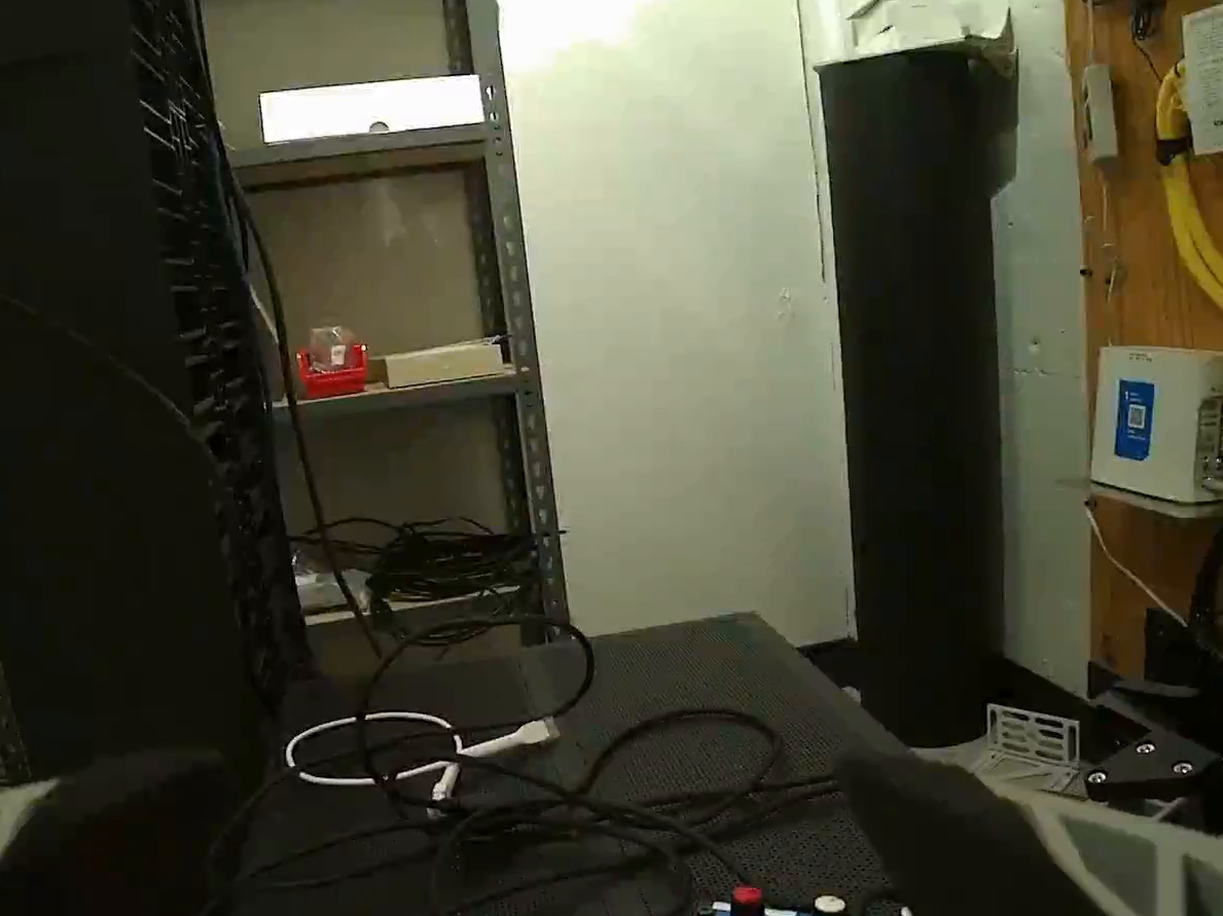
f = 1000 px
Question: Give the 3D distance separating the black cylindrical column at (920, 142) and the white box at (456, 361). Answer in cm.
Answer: Estimated: 85.0 cm.

